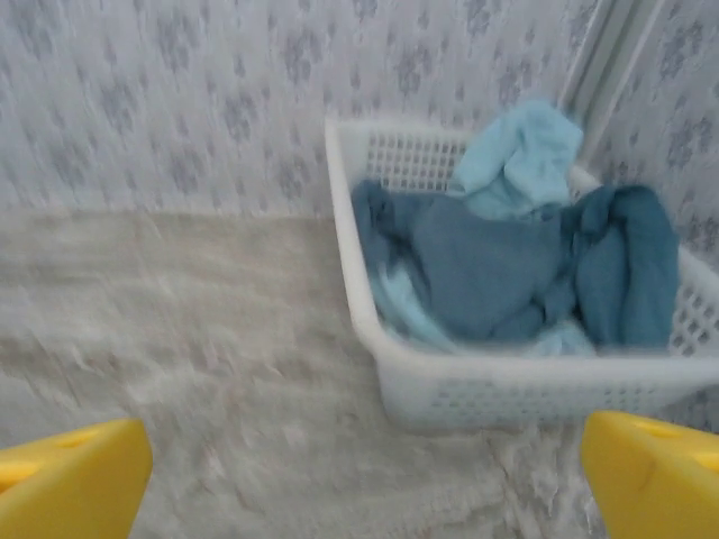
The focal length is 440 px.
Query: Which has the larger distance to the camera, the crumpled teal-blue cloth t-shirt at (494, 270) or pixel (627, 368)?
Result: The crumpled teal-blue cloth t-shirt at (494, 270) sits farther back.
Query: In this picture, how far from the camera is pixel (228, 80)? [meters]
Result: About 0.429 m from the camera.
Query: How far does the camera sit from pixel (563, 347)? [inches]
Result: It's about 12.4 in away.
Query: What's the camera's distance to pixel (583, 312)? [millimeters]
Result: 344 mm or so.
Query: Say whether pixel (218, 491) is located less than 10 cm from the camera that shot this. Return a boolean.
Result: False
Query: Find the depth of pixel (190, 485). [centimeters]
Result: Roughly 24.5 cm from the viewpoint.
